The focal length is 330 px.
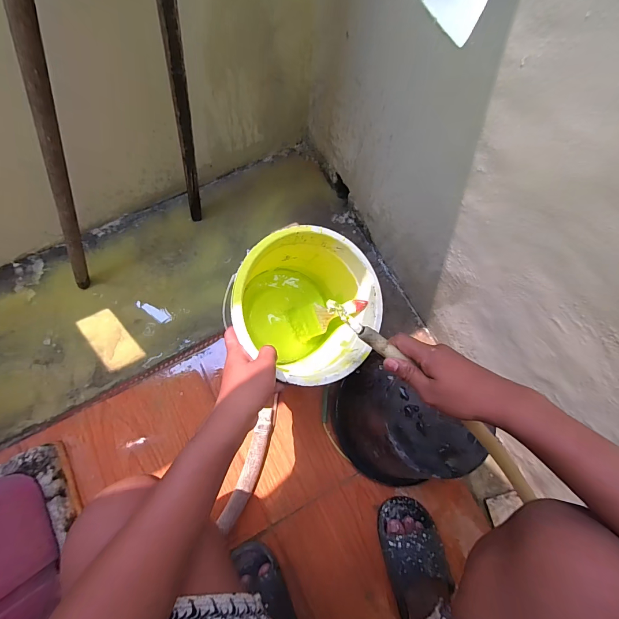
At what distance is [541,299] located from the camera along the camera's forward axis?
446 millimetres

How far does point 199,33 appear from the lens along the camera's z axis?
1.891ft

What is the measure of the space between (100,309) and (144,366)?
18.9 centimetres

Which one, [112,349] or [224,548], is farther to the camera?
[112,349]

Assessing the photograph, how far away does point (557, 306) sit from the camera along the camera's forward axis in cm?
42.9

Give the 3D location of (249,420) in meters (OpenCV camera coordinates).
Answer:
(-0.067, 0.124, 0.368)

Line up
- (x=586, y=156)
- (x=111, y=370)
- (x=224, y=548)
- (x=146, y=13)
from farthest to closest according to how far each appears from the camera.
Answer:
(x=111, y=370) > (x=146, y=13) > (x=224, y=548) > (x=586, y=156)

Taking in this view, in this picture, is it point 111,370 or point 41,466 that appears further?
point 111,370

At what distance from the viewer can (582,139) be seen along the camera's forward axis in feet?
1.03

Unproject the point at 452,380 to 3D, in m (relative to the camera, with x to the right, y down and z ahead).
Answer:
(0.154, 0.077, 0.353)

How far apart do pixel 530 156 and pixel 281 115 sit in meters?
0.65

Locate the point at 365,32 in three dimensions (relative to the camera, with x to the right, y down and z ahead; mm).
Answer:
(89, -443, 526)

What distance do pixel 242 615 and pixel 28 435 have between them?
652mm

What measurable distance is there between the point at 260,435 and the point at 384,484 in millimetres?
282

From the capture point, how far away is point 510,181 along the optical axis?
407 millimetres

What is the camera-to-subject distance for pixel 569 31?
11.26 inches

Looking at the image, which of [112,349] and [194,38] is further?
[112,349]

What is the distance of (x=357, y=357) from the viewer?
486 millimetres

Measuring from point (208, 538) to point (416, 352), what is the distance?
31.8 centimetres

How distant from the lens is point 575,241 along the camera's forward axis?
368 mm

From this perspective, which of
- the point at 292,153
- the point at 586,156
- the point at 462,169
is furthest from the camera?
the point at 292,153

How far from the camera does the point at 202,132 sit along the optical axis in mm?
749

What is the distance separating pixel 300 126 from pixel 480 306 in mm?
672
